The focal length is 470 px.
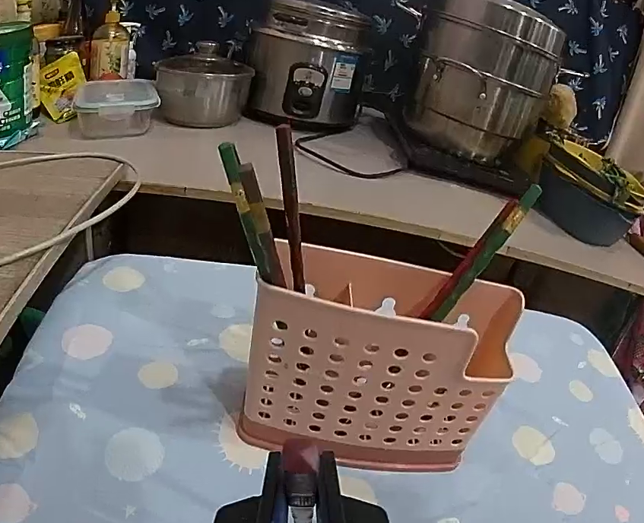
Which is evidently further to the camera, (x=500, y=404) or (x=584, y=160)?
(x=584, y=160)

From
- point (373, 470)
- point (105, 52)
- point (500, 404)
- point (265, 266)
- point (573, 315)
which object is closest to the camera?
point (265, 266)

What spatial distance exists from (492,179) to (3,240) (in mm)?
792

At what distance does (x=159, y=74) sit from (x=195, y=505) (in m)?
0.742

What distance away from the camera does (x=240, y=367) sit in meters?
0.398

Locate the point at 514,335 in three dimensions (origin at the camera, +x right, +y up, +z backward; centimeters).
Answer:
(23.4, -8.3, -52.8)

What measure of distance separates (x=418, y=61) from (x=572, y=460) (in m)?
0.731

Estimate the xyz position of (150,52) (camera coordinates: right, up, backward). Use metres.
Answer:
(-0.429, 0.558, -1.072)

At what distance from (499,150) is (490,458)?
640 millimetres

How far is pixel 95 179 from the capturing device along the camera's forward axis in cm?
51.8

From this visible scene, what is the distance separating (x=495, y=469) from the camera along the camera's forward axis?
352 mm

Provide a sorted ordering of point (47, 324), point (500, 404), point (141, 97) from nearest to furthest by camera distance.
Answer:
point (47, 324)
point (500, 404)
point (141, 97)

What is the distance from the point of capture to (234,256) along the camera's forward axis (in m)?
0.807

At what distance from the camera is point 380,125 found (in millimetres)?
1077

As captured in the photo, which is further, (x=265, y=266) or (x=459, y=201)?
(x=459, y=201)

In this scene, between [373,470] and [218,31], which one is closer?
[373,470]

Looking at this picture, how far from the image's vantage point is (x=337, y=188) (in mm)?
695

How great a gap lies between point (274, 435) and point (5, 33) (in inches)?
27.02

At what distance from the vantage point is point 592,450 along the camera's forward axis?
38.9cm

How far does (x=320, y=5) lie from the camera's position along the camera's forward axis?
0.778m

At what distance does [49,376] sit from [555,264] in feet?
2.324

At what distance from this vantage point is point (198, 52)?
2.602 feet

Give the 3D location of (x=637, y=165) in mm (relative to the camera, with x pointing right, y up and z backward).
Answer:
(847, 298, -1043)
